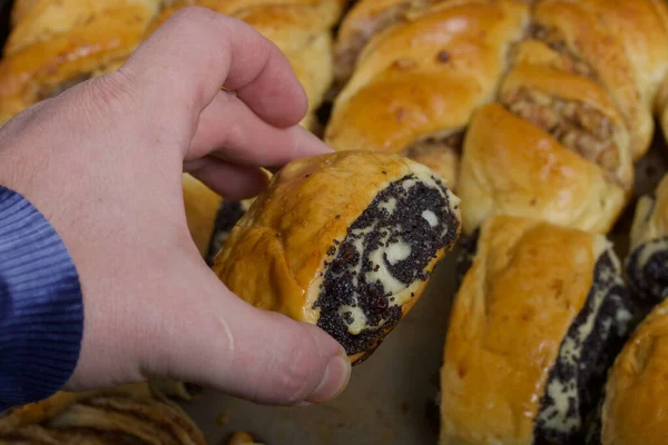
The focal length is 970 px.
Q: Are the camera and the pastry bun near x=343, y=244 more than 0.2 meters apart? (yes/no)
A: yes
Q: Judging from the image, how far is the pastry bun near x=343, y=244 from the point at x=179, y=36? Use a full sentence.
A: The segment joining the pastry bun near x=343, y=244 and the point at x=179, y=36 has a length of 0.074 meters.
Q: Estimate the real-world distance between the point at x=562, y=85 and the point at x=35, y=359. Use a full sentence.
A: The Euclidean distance from the point at x=562, y=85 to the point at x=35, y=359 measures 0.261 meters.
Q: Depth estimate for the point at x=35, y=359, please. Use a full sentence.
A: The estimated depth of the point at x=35, y=359 from the camera is 0.227 meters.
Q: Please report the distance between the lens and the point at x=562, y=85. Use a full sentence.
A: The estimated depth of the point at x=562, y=85 from the camera is 0.407 meters.
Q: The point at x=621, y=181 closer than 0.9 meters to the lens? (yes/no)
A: yes
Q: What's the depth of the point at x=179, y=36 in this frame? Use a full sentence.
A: The point at x=179, y=36 has a depth from the camera of 0.260 meters.
